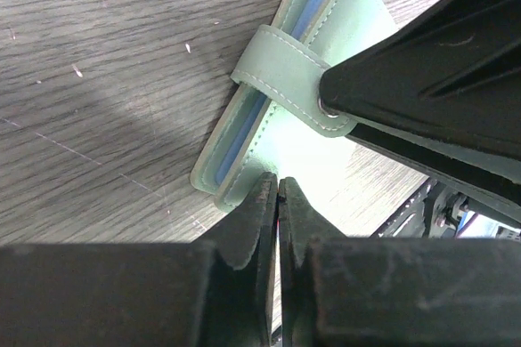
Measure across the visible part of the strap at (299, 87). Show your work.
Real span: about 2.0 cm
Edge pixels: (286, 108), (318, 58)
Span in the image = sqrt((318 - 286)^2 + (108 - 58)^2) = 59 px
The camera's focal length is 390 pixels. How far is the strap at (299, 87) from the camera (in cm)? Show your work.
Distance from the camera = focal length * real span / span in the image = 390 * 2.0 / 59 = 13.2 cm
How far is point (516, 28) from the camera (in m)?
0.098
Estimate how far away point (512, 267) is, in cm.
3.3
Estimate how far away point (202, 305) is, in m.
0.032
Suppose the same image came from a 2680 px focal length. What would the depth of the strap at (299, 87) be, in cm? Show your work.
Distance from the camera = focal length * real span / span in the image = 2680 * 2.0 / 59 = 90.8 cm
